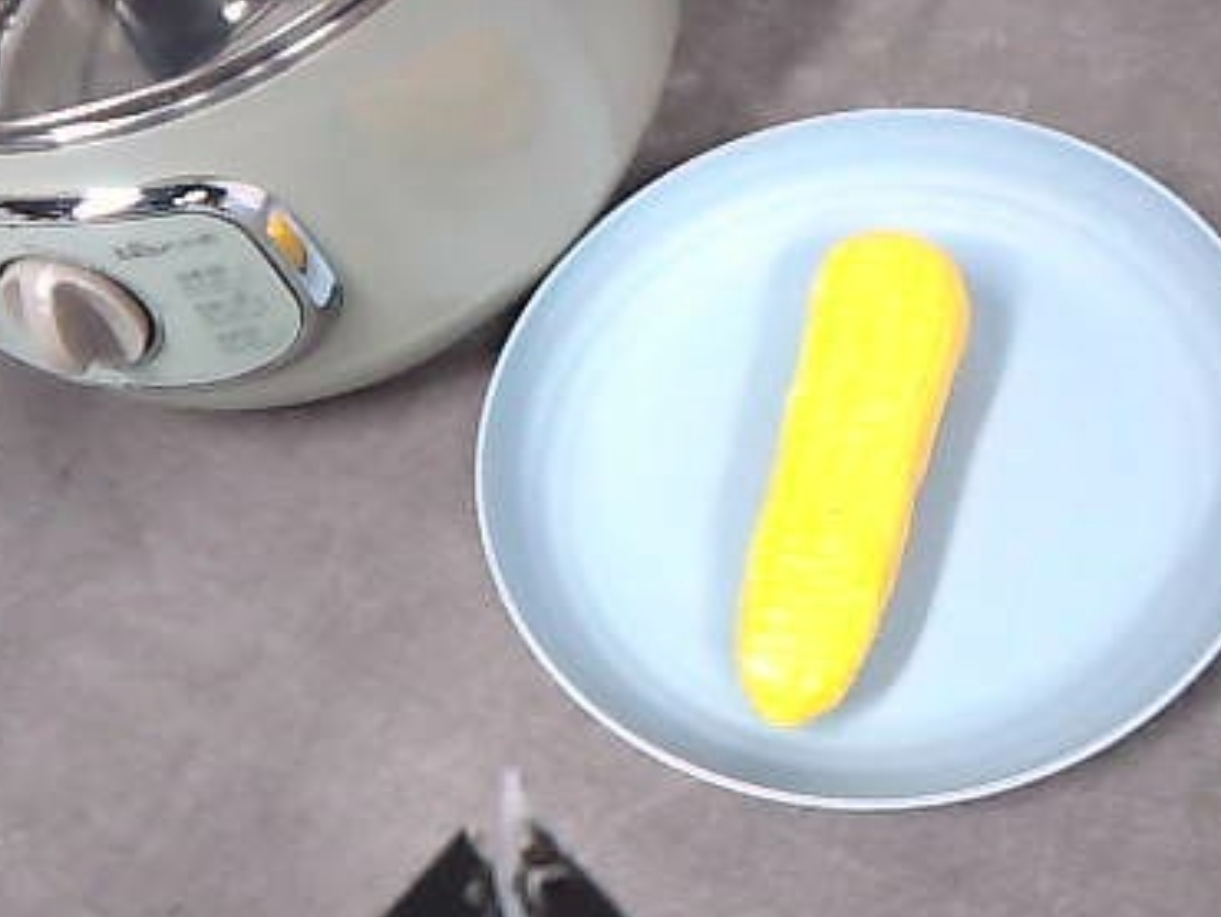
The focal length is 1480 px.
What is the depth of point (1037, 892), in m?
0.341
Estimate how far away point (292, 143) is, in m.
0.345
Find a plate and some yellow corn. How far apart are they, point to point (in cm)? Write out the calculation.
Plate: pixel (1107, 499), depth ≈ 37.2 cm
Yellow corn: pixel (886, 331), depth ≈ 36.8 cm
Difference in the image plane ≈ 7.0 cm
Depth difference = 37.2 - 36.8 = 0.4 cm
Total distance = sqrt(difference in the image plane^2 + depth difference^2) = sqrt(7.0^2 + 0.4^2) = 7.0 cm
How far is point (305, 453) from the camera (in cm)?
44.8
